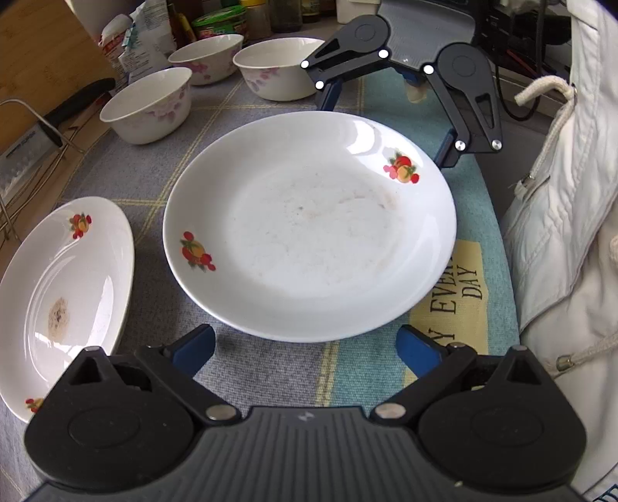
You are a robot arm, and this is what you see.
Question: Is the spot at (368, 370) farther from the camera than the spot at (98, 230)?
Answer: no

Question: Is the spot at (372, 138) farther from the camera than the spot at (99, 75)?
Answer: no

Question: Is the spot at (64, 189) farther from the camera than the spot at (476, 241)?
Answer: yes

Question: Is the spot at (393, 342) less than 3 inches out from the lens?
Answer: no

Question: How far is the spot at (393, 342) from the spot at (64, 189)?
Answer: approx. 14.8 inches

